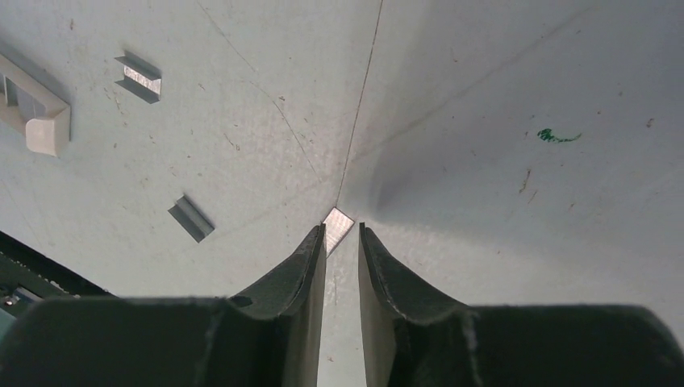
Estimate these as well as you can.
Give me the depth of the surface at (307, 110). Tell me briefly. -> It's about 14.4 cm away.
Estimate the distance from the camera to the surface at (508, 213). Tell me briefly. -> It's 13.4 cm away.
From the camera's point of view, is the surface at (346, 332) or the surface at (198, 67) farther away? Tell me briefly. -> The surface at (346, 332) is farther.
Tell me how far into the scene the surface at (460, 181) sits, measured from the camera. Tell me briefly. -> Around 13.5 cm.
